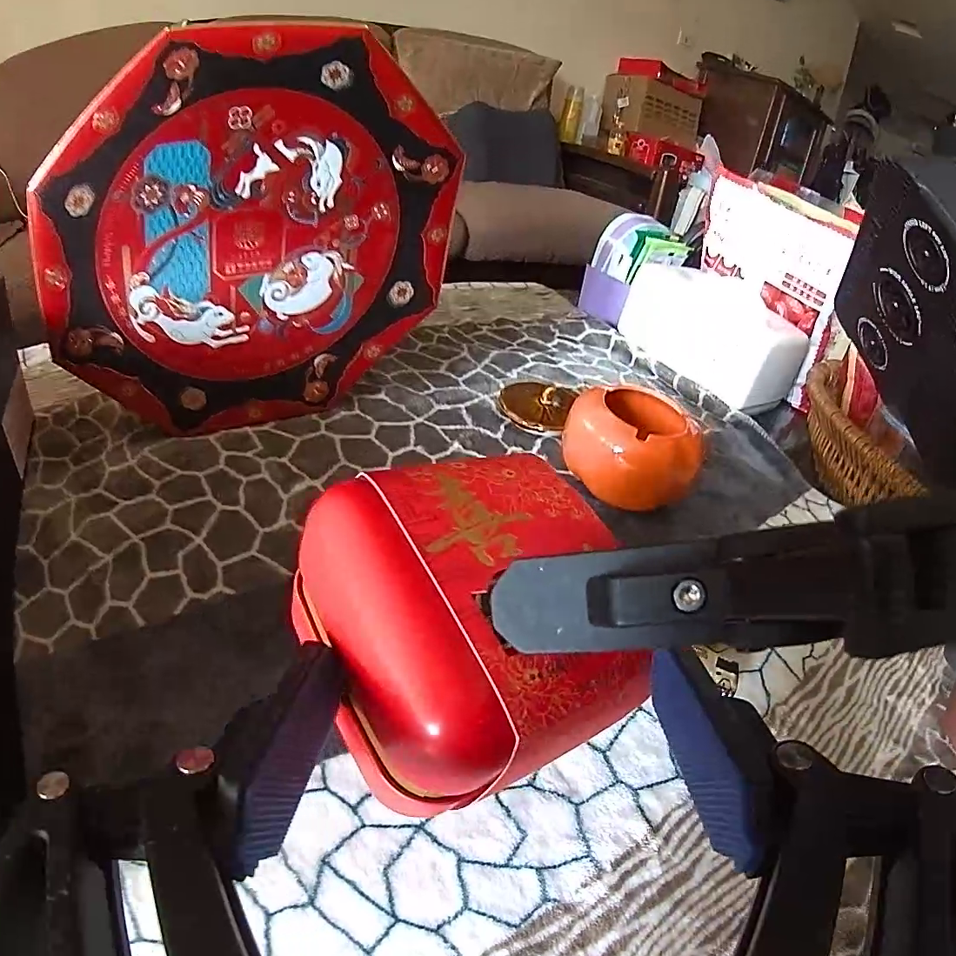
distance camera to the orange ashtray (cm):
29.9
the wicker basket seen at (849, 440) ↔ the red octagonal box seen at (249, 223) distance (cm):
43.6
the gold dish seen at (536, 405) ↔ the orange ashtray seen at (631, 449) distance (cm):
11.0
